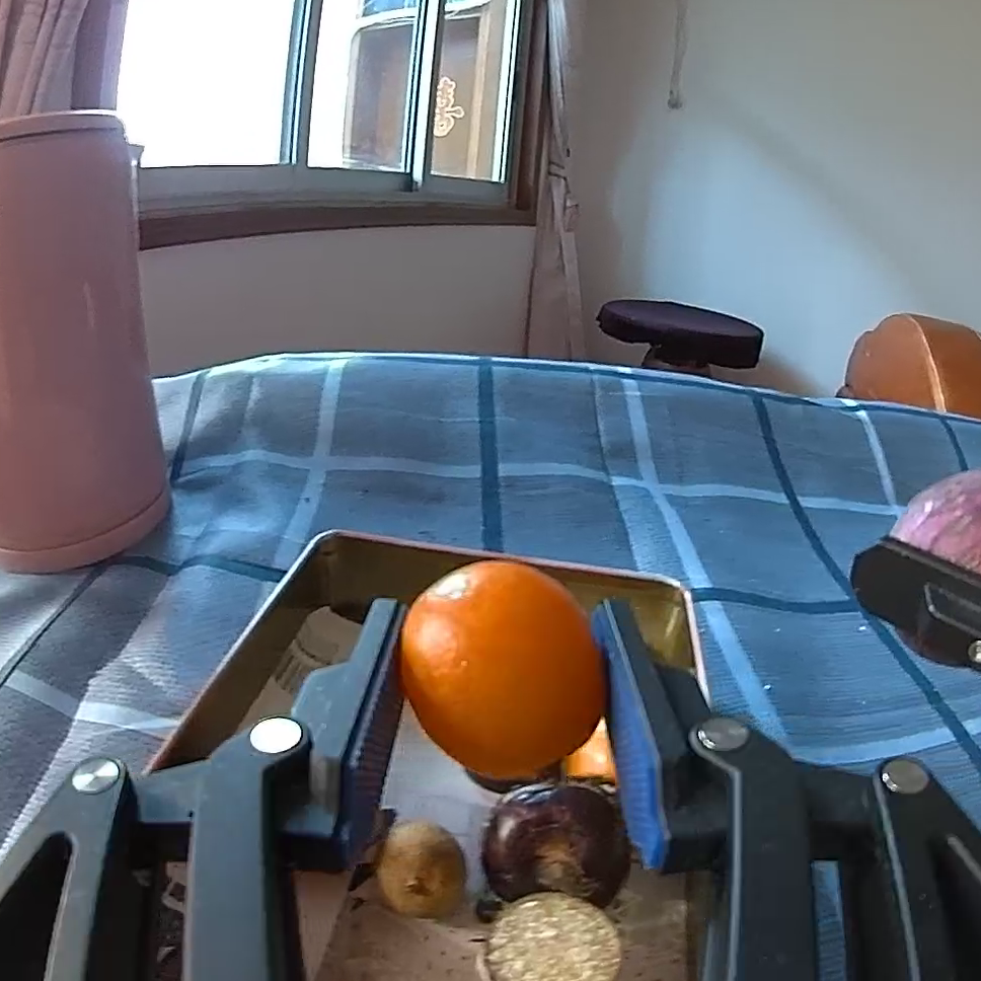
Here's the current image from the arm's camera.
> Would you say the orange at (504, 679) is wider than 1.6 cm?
yes
